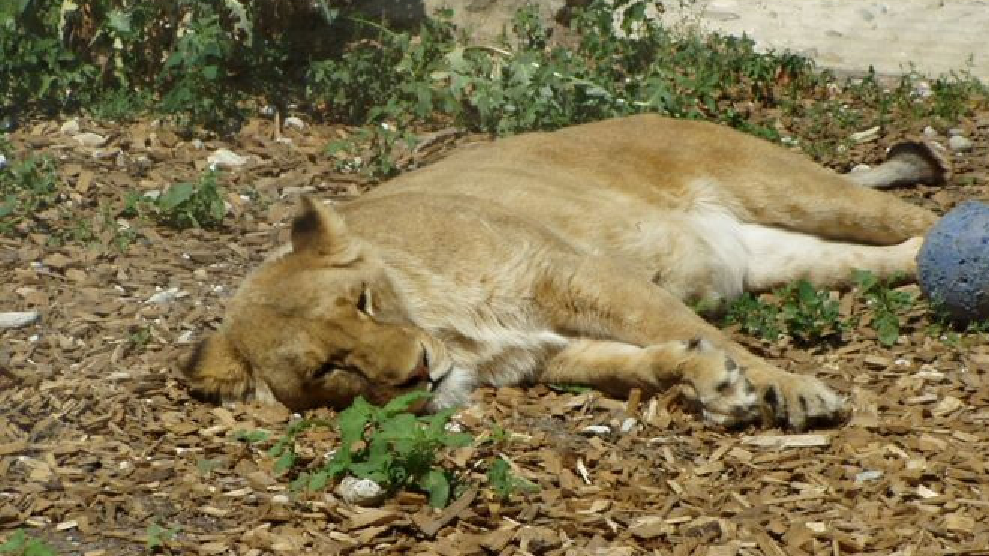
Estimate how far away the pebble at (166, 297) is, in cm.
1212.5
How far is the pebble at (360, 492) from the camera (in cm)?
904.7
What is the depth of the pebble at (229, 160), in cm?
1515.6
